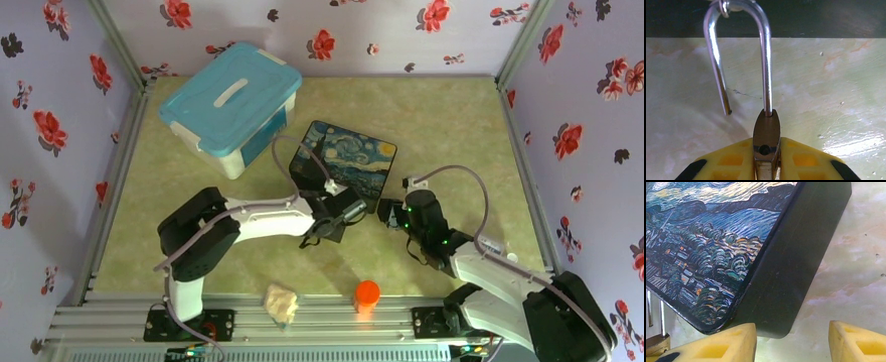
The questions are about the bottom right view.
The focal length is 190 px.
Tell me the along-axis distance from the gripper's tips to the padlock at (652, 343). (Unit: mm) 53 mm
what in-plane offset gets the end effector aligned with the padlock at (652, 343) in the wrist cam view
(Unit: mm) left by 130 mm and down by 72 mm
